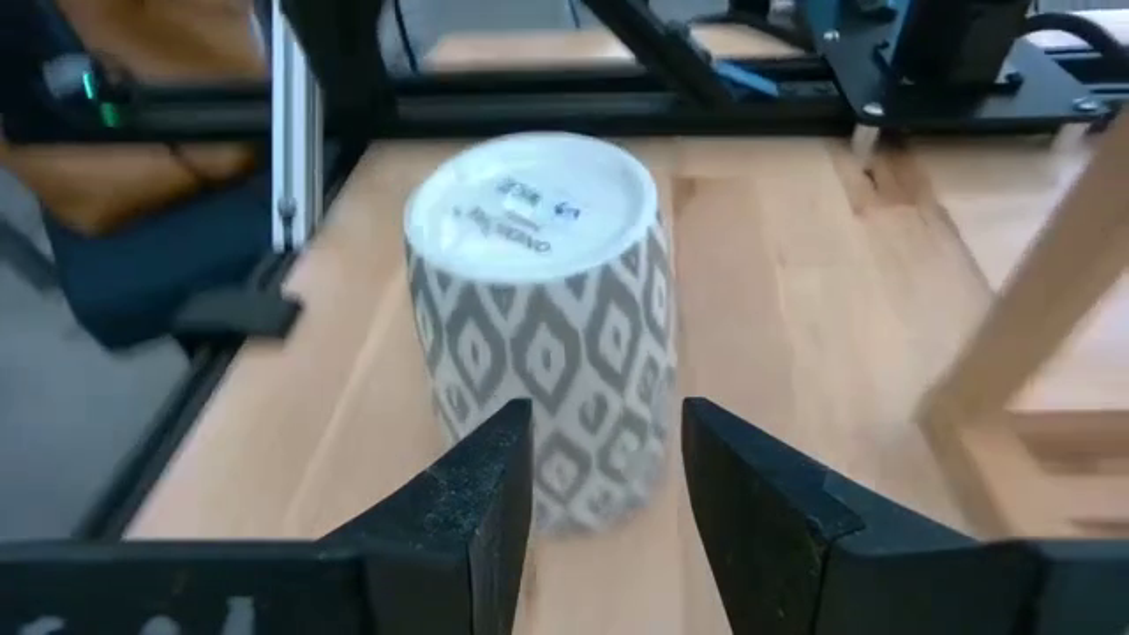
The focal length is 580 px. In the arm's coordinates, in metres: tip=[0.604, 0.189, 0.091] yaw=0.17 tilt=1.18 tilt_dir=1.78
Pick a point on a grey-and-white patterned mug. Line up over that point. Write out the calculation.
Grey-and-white patterned mug: pixel (537, 381)
Where the gripper would land: (625, 605)
Error right in the image ≈ -0.018 m
Error up in the image ≈ 0.025 m
Image right, in the arm's axes = (cos(yaw), sin(yaw)) = (cos(0.17), sin(0.17)) = (0.986, 0.169)
Image up, in the arm's axes = (-sin(yaw), cos(yaw)) = (-0.169, 0.986)
Move = error right * image right + error up * image up = -0.018 * (0.986, 0.169) + 0.025 * (-0.169, 0.986) = (-0.022, 0.022) m
Goal = tip + move = (0.604, 0.189) + (-0.022, 0.022) = (0.582, 0.211) m
Length of the move = sqrt((-0.022)^2 + 0.022^2) = 0.031 m
Lined up before the move (within 0.02 m)? 0.031 >= 0.02, so no
